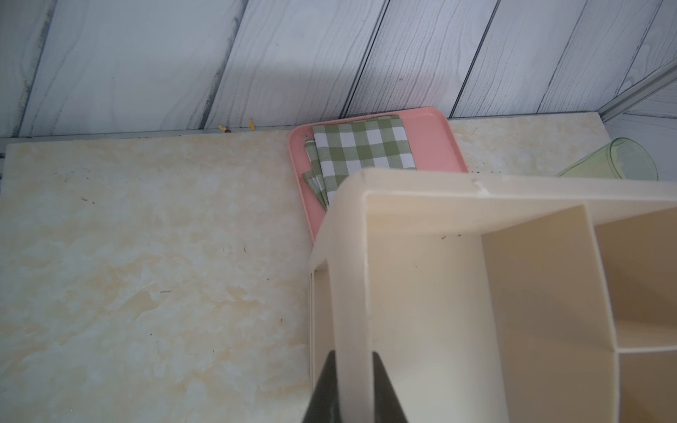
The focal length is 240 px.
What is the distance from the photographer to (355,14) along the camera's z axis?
27.3 cm

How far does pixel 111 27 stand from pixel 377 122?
33.5 cm

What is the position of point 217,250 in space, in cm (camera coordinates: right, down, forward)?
(-17.6, 3.6, 32.4)

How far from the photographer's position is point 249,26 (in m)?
0.264

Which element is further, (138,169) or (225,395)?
(138,169)

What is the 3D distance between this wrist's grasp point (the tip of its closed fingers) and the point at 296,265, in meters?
0.254

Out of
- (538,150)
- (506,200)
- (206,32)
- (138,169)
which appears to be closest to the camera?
(506,200)

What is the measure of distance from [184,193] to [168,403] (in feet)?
0.796

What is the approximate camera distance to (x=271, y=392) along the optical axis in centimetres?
29.5

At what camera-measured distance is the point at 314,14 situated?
266 mm

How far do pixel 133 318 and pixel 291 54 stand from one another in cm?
36.1

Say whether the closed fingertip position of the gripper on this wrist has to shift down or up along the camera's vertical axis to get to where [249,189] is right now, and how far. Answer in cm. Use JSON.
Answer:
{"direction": "up", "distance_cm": 9.7}

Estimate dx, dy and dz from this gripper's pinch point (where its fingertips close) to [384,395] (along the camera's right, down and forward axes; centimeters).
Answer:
(1.1, -0.5, -2.8)

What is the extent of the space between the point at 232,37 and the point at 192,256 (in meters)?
0.256

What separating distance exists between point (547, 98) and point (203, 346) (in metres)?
0.722

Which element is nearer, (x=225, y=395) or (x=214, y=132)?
(x=225, y=395)

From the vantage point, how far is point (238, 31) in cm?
26.6

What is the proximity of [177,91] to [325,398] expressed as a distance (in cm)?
39.2

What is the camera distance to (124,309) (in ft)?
0.941

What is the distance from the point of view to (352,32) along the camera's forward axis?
288 millimetres

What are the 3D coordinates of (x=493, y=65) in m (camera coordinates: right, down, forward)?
(0.241, -0.241, 0.387)

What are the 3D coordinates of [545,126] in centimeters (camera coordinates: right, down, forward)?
(44.2, -20.1, 52.4)

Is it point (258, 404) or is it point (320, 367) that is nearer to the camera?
point (320, 367)

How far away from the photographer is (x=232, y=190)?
34.9 cm

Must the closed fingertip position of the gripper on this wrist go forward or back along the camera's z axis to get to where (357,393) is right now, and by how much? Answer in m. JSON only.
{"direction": "back", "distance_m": 0.027}

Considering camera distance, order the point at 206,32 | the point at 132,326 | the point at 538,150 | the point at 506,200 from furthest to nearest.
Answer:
the point at 538,150
the point at 132,326
the point at 206,32
the point at 506,200

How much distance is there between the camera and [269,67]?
31.0 centimetres
